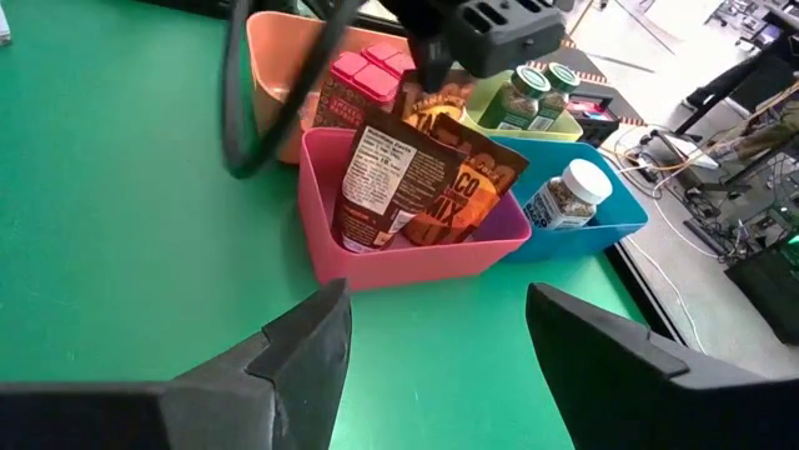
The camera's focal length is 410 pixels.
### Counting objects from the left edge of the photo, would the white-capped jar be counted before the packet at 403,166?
no

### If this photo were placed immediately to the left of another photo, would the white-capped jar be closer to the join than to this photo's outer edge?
yes

